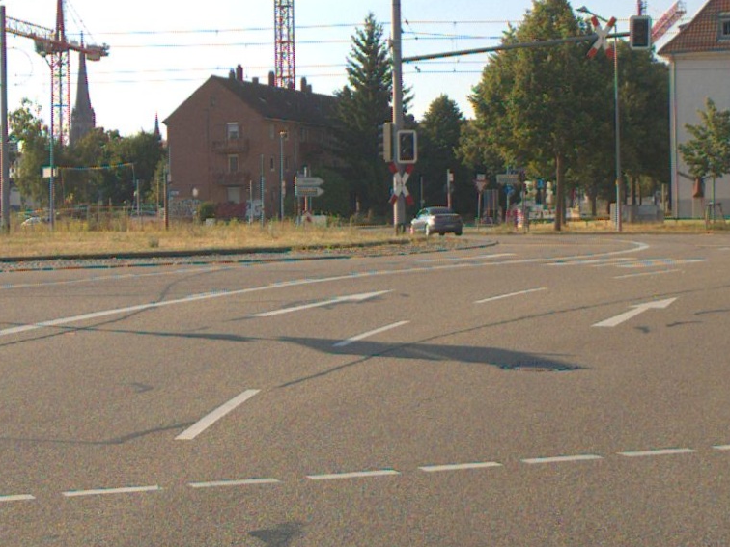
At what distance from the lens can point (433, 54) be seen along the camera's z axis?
48.5 metres

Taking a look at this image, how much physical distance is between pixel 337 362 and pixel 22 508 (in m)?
7.13

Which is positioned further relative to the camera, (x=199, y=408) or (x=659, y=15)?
(x=659, y=15)

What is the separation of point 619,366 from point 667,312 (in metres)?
5.88

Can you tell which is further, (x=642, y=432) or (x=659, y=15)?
(x=659, y=15)

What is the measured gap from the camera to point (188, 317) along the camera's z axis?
1949 centimetres

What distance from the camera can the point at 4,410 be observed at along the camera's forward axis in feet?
36.9

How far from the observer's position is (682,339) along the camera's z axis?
1682cm

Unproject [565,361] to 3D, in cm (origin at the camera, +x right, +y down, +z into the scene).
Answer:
(190, 79, 1506)

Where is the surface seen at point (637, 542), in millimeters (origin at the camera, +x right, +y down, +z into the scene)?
(1209, 1141, 7124)

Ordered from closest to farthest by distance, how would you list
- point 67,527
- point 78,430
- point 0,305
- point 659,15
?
point 67,527, point 78,430, point 0,305, point 659,15

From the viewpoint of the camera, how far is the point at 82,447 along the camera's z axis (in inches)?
380

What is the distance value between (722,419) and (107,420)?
14.1 feet

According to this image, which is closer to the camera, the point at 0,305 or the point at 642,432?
the point at 642,432

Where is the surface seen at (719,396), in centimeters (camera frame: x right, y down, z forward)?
(272, 90, 1230)

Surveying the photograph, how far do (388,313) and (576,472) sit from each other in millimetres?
11262

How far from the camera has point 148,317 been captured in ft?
63.9

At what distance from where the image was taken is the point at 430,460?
932 centimetres

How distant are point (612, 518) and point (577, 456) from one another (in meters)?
1.70

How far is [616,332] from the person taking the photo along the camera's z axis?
695 inches

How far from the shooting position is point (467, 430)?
10582mm

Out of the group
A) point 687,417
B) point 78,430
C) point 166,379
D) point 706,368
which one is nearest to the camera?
point 78,430

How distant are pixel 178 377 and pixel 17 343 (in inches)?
146
